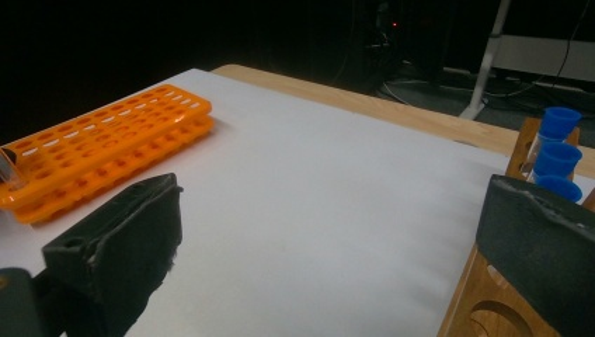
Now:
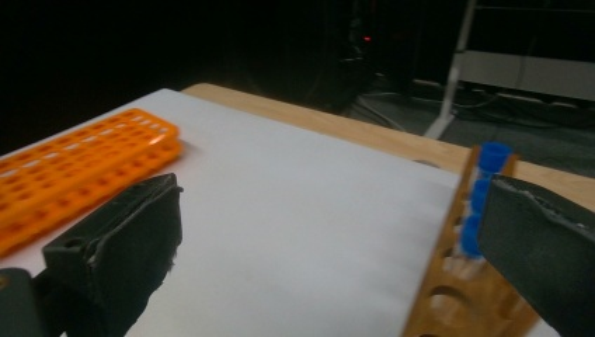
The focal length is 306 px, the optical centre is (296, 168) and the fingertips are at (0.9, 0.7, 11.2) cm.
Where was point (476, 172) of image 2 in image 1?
[537, 139]
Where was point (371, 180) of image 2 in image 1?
[407, 158]
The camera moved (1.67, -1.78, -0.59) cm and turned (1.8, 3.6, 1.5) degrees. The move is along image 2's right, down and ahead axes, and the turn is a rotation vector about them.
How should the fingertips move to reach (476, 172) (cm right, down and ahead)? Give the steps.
Match in image 1: (537, 139)
Lens distortion: small
Corrected for the turn = (537, 139) rotated by (-1.8, -3.6, -1.5) degrees = (506, 144)
Parallax in x = 506 - 476 = 30 px
Pixels from centre = 506 - 296 = 210 px
Depth = (focal length * move right - pixels from centre * move ahead) / parallax = (306 * 1.67 - 210 * (-0.59)) / 30 = (511.02 - (-123.9)) / 30 = 634.92 / 30 = 21.2 cm
Right of the camera = (x - centre x) * depth / focal length = (476 - 296) * 21.2 / 306 = 12.5 cm
Down from the camera = (y - centre y) * depth / focal length = (172 - 168) * 21.2 / 306 = 0.3 cm
From the fingertips = (right, down, depth) - fingertips = (12.5, 0.3, 21.2) - (0.9, 0.7, 11.2) = (11.6, -0.4, 10.0) cm
Between the fingers? no
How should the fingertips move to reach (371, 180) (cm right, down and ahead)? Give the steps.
Match in image 1: (407, 158)
Lens distortion: small
Corrected for the turn = (407, 158) rotated by (-1.8, -3.6, -1.5) degrees = (385, 165)
Parallax in y = 165 - 180 = -15 px
Pixels from centre = 165 - 168 = -3 px
Depth = (focal length * move down - pixels from centre * move ahead) / parallax = (306 * (-1.78) - (-3) * (-0.59)) / (-15) = (-544.68 - 1.77) / (-15) = -546.45 / (-15) = 36.4 cm
Right of the camera = (x - centre x) * depth / focal length = (371 - 296) * 36.4 / 306 = 8.9 cm
Down from the camera = (y - centre y) * depth / focal length = (180 - 168) * 36.4 / 306 = 1.4 cm
From the fingertips = (right, down, depth) - fingertips = (8.9, 1.4, 36.4) - (0.9, 0.7, 11.2) = (8.0, 0.7, 25.2) cm
Between the fingers? no
